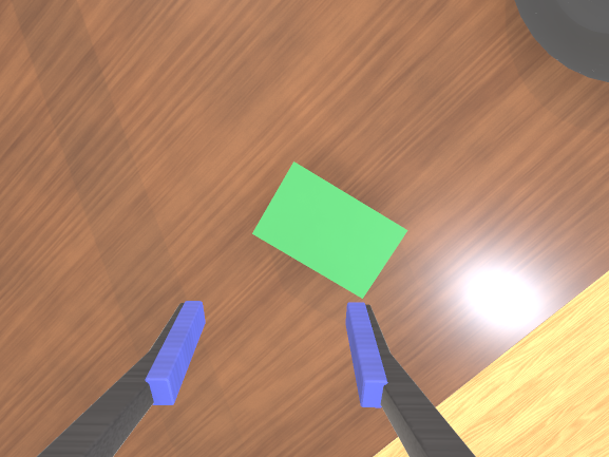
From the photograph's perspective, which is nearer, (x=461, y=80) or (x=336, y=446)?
(x=461, y=80)

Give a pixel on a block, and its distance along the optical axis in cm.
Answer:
(328,230), 22.5 cm

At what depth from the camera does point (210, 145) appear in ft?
0.844

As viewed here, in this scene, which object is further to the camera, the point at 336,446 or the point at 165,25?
the point at 336,446

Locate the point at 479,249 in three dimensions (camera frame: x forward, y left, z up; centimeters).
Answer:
(26.6, -13.9, -1.7)

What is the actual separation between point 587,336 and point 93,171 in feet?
5.116

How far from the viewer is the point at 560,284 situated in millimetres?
269

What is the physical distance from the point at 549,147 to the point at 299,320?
0.235 meters

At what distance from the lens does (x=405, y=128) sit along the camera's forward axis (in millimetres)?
254

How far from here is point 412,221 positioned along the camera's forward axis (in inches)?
10.37

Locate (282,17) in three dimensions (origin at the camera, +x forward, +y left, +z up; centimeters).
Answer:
(24.5, 1.6, 15.4)

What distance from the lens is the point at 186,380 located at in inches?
11.20

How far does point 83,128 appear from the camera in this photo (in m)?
0.257

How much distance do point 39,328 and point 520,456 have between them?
163.8 centimetres

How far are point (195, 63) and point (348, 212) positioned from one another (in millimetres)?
161

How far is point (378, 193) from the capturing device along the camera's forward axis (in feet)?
0.856

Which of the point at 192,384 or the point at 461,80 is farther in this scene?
the point at 192,384

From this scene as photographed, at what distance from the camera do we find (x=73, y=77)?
25.2 centimetres
